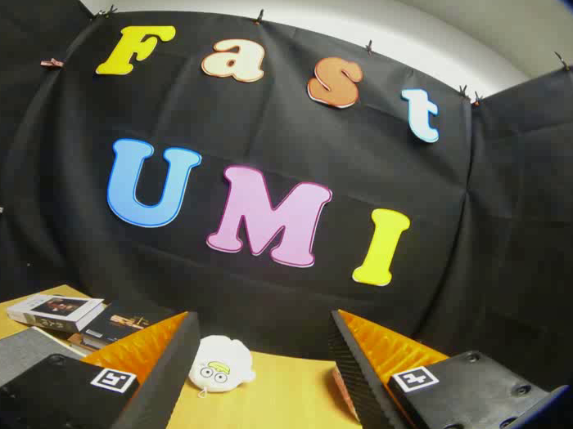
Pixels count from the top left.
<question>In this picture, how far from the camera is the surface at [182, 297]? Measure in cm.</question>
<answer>81.1 cm.</answer>
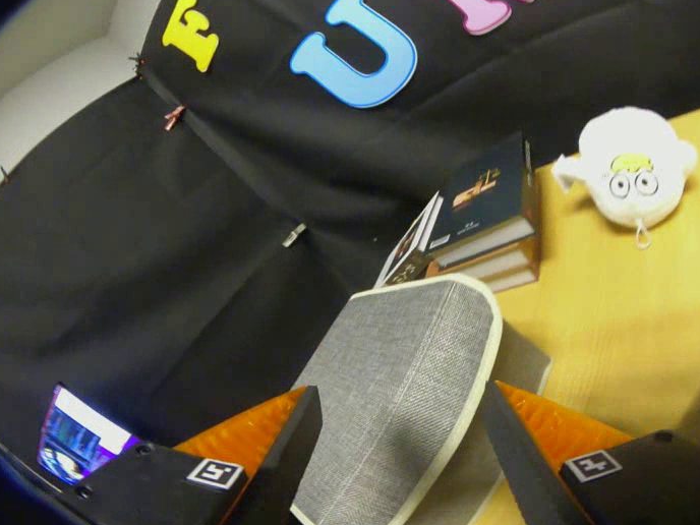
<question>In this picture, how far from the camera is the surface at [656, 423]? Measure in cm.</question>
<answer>15.5 cm.</answer>
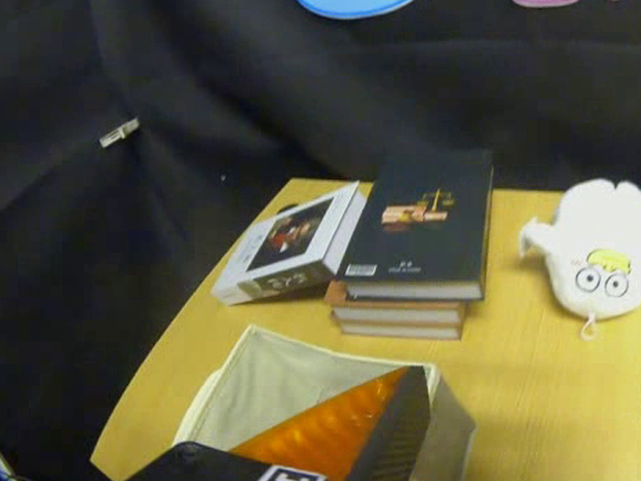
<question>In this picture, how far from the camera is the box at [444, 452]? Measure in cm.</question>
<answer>36.0 cm.</answer>
